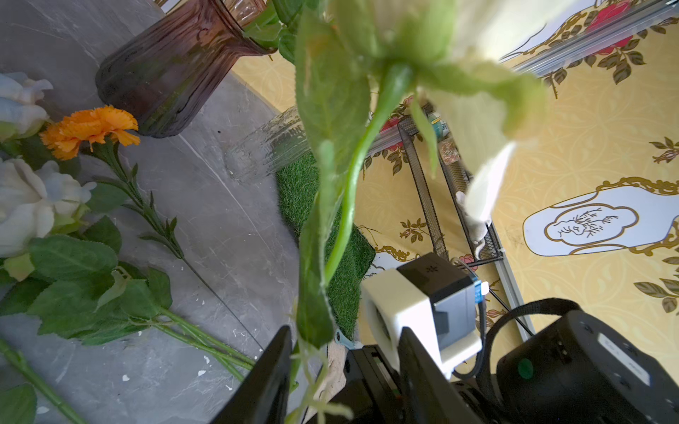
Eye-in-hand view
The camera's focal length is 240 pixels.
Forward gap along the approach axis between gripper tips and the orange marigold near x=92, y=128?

~18.3 cm.

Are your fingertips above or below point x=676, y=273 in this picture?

Below.

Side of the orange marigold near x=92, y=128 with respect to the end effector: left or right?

Left.

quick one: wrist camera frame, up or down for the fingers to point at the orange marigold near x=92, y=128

Up.

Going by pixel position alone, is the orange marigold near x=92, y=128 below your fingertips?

No.

